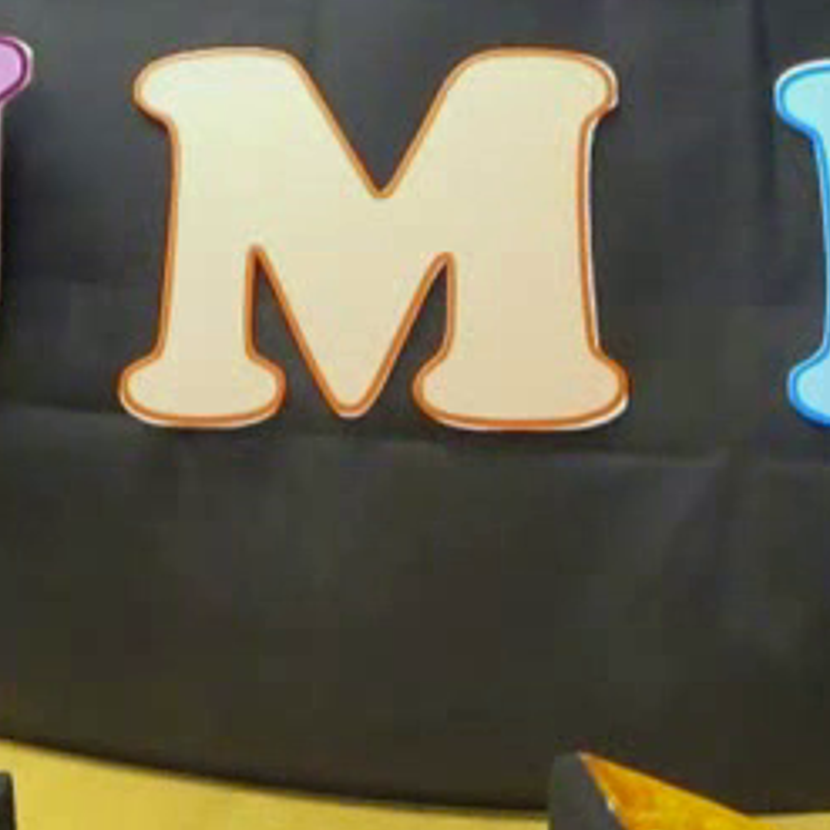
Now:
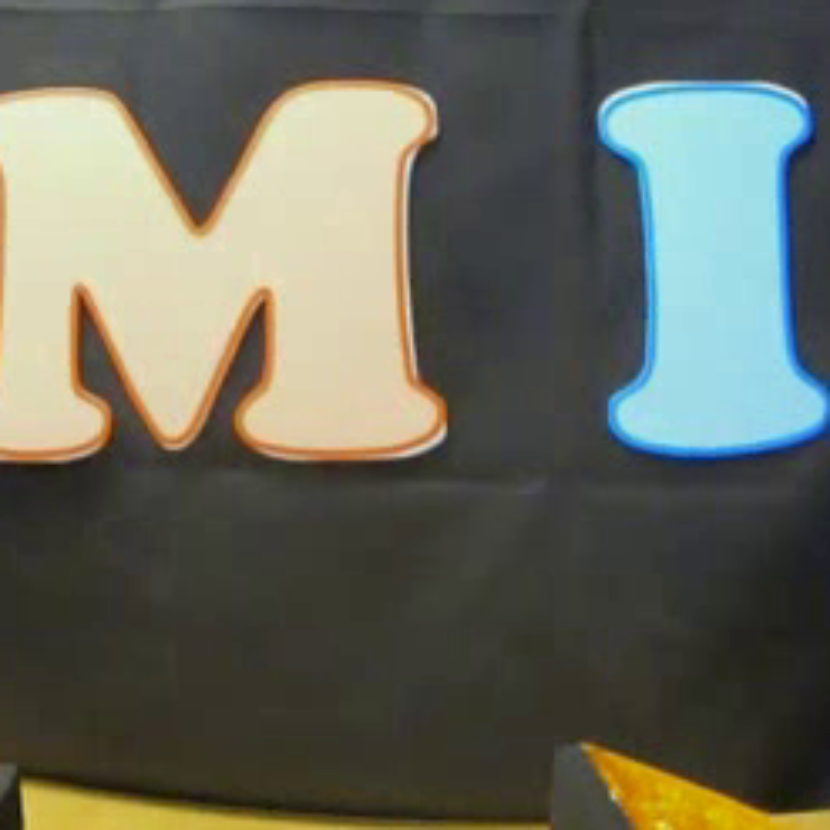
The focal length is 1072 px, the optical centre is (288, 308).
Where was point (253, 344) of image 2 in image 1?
[433, 311]
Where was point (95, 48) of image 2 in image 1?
[271, 11]
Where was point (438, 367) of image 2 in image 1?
[618, 338]
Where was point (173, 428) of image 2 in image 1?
[349, 395]
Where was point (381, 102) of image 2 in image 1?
[561, 71]
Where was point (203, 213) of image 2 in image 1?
[383, 177]
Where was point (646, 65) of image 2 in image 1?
[819, 42]
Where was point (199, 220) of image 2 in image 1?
[379, 183]
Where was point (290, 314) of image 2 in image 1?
[471, 280]
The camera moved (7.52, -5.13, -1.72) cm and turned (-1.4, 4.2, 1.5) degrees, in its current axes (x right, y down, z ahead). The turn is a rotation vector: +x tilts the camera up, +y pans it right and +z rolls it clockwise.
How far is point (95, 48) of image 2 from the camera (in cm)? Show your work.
Match in image 1: (271, 11)
Lens distortion: too large to triangulate
Estimated depth ~ 84.4 cm
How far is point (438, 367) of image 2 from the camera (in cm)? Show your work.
Match in image 1: (618, 338)
Lens distortion: too large to triangulate
Estimated depth ~ 77.3 cm
